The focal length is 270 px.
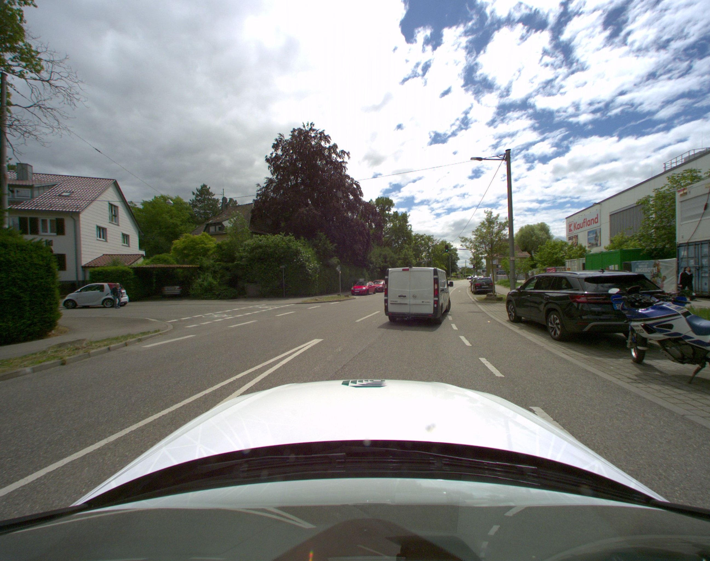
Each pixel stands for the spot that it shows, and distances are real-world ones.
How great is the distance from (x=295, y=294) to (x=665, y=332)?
22785 millimetres

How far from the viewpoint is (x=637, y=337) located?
443 cm

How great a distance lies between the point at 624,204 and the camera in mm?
32840

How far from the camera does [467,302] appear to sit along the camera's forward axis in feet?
54.4

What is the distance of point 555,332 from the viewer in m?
6.33

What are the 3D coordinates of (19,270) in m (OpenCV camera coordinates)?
(-9.87, -0.24, 7.70)

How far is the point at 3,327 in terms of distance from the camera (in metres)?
7.32

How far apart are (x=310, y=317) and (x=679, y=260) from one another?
63.7 ft

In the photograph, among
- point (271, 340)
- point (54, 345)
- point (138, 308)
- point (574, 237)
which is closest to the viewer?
point (271, 340)

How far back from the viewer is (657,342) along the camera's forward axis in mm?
4176

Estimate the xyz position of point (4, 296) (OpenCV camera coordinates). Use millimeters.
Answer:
(-9891, 489, 7389)

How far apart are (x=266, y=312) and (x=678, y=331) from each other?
14439 mm

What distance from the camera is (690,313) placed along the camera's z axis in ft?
12.4

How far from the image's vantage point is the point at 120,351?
21.9ft

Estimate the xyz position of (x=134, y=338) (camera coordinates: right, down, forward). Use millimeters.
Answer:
(-6522, 1691, 7687)

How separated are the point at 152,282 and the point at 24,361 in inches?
852

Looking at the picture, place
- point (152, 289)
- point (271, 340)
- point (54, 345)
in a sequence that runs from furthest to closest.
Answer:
point (152, 289), point (54, 345), point (271, 340)

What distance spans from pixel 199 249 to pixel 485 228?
80.5 ft

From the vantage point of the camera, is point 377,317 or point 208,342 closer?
point 208,342

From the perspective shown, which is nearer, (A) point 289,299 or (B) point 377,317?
(B) point 377,317

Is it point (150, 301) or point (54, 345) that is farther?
point (150, 301)

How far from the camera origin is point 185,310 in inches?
605

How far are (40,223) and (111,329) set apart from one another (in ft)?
69.5
